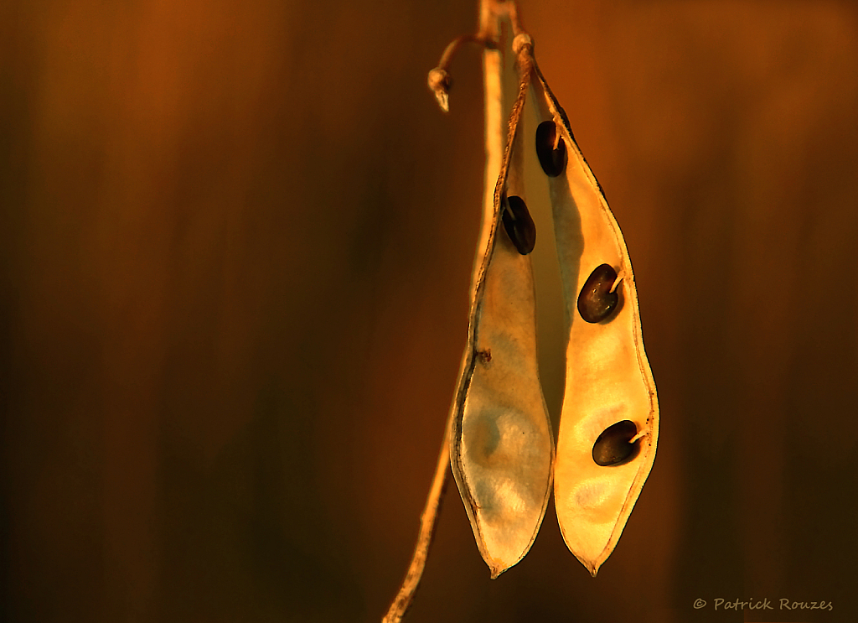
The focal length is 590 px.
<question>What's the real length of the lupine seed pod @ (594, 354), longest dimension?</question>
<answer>approx. 4.6 centimeters</answer>
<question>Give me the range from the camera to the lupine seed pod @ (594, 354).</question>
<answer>approx. 5.4 centimeters</answer>
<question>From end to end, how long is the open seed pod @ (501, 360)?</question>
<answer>approx. 4.5 centimeters</answer>
